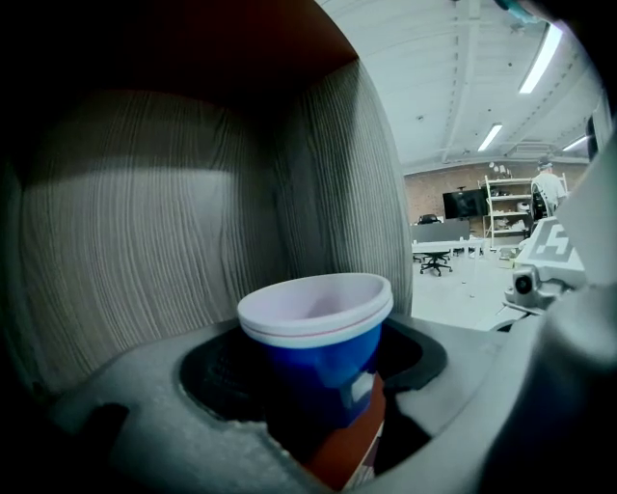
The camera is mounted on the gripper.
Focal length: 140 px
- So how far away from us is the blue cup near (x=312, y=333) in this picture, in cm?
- about 5.4 centimetres
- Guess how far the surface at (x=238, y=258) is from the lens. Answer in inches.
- about 5.2 inches
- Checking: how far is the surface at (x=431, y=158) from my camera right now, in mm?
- about 3228 millimetres
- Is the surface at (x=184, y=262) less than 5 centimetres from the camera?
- nope
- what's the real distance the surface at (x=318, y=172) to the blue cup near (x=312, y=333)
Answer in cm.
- about 13.0 centimetres
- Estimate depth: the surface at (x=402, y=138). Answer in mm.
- about 2462 millimetres
